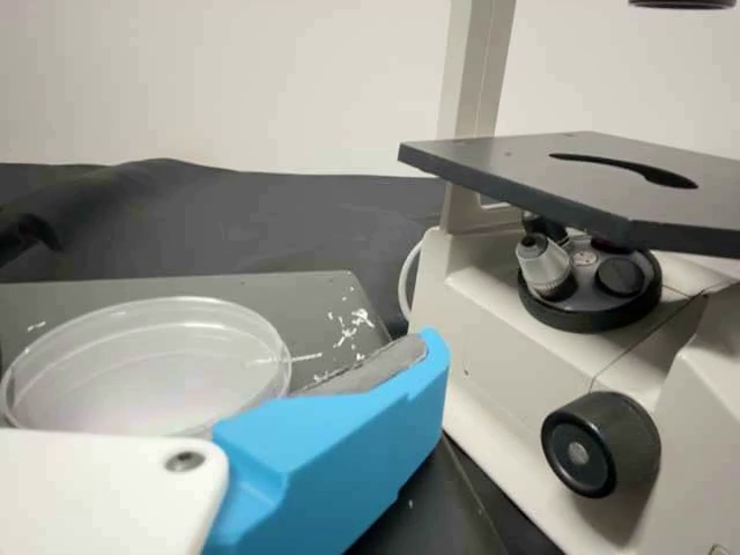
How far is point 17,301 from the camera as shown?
0.767ft

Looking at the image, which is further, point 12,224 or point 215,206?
point 215,206

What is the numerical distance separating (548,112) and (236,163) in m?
0.615

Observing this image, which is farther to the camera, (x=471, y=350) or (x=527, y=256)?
(x=471, y=350)

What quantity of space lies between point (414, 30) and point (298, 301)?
0.826 meters

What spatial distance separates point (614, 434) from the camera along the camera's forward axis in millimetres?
219

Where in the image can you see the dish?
(143, 364)

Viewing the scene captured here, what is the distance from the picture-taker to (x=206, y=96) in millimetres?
972

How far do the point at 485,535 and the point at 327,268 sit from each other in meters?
0.456

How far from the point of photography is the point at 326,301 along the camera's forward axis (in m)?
0.253

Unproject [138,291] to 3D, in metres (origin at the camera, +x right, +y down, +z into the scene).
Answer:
(-0.115, 0.008, 0.251)

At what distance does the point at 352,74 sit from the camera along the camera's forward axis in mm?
957

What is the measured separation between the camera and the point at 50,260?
54.2 centimetres

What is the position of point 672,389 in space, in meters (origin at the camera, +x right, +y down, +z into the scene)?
(0.129, 0.048, 0.218)

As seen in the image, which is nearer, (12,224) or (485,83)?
(485,83)

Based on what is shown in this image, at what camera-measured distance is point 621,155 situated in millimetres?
306

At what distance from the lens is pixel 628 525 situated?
245mm

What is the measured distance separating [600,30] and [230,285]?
88.3cm
